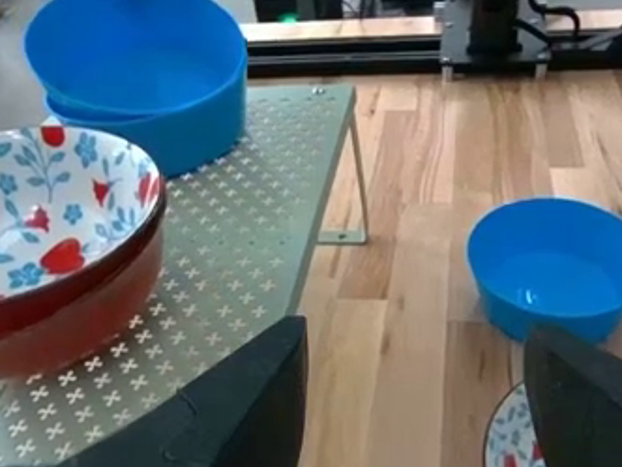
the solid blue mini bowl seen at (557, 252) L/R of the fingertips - Right.
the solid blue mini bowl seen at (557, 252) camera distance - 46.7 cm.
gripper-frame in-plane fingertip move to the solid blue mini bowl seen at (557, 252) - Right: 13.2 cm, then down: 10.9 cm.
